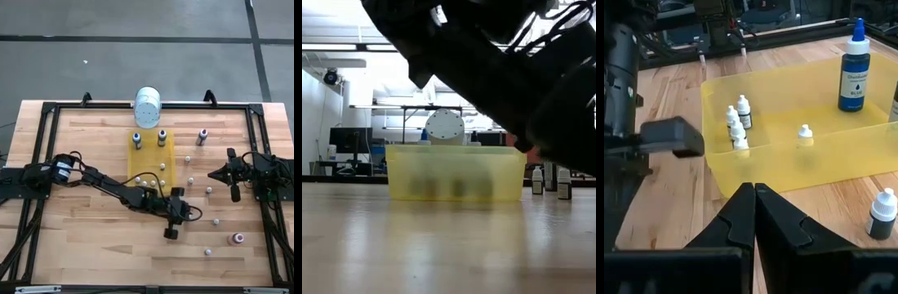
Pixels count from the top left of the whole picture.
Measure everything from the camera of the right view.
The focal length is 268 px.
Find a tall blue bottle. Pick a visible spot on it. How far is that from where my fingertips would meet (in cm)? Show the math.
Where the fingertips would meet: at (754, 193), depth ≈ 10.9 cm
Tall blue bottle: at (856, 72), depth ≈ 34.8 cm
Ahead = object depth − fingertip depth = 34.8 − 10.9 = 23.9 cm
Right of the fingertips ≈ 15.8 cm
Down from the fingertips ≈ -11.8 cm
Total distance = √(ahead² + right² + down²) = √(23.9² + 15.8² + (-11.8)²) = 31.0 cm
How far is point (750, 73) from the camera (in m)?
0.377
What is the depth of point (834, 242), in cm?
6.0
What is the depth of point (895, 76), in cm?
32.8
